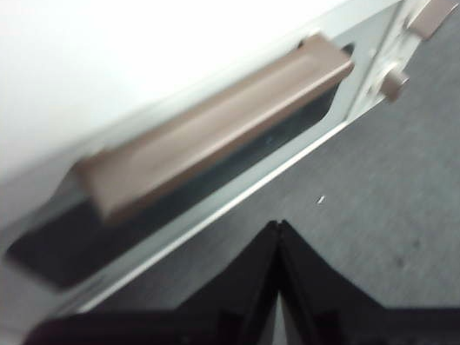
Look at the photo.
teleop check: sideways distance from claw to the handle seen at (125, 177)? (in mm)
Left by 62 mm.
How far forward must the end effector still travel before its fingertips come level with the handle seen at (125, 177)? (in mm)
40 mm.
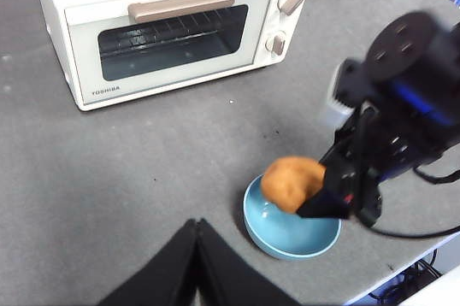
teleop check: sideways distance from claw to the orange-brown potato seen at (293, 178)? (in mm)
Right by 108 mm.
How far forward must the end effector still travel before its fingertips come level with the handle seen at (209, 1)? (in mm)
413 mm.
